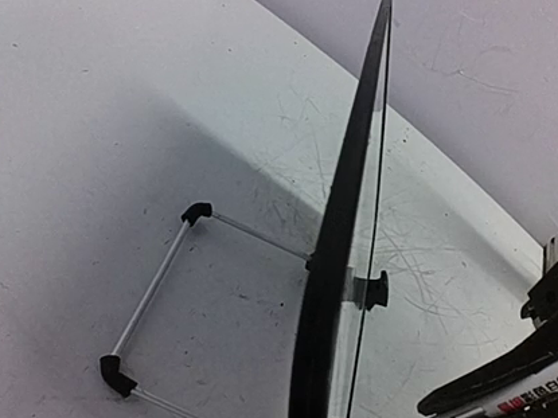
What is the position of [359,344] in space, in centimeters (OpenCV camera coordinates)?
(6.2, 10.5, 34.0)

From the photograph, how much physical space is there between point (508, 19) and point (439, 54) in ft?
0.397

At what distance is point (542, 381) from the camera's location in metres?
0.125

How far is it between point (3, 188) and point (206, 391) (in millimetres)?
193

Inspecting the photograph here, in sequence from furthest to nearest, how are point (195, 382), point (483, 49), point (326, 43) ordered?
point (326, 43) → point (483, 49) → point (195, 382)

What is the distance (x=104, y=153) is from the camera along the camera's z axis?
34.8cm

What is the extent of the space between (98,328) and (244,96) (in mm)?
331

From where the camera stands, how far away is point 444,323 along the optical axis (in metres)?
0.407

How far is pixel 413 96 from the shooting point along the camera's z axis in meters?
0.677

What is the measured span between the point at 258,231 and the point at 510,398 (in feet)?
0.867

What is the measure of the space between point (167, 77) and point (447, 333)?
1.248 feet

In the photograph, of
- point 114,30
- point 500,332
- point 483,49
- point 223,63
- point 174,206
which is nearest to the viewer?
point 174,206

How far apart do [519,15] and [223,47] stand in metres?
0.420

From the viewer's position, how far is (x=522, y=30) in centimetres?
56.0

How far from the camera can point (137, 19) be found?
0.518 meters

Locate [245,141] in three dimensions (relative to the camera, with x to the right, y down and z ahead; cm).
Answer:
(-3.3, -6.6, 44.9)

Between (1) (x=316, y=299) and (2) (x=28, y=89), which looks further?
(2) (x=28, y=89)

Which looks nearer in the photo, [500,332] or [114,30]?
[500,332]

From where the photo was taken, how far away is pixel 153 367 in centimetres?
25.3

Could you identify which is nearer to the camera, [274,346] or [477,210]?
[274,346]

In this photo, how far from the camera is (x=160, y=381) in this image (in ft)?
0.818

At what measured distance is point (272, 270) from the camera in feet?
1.152

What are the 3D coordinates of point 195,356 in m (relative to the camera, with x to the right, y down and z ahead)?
(-0.053, 0.091, 0.272)
